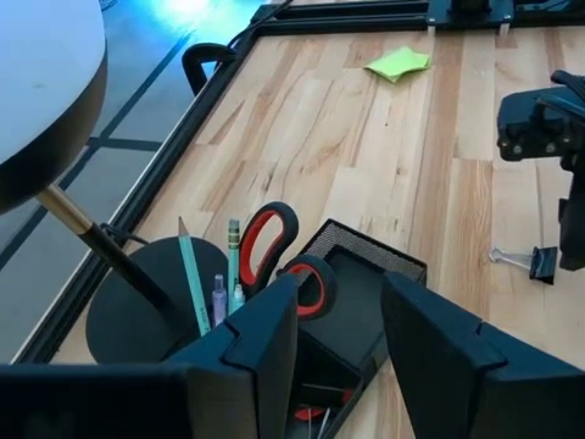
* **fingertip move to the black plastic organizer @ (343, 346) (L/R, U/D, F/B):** right 0.021 meters, down 0.163 meters and forward 0.190 meters
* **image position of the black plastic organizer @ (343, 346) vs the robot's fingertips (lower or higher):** lower
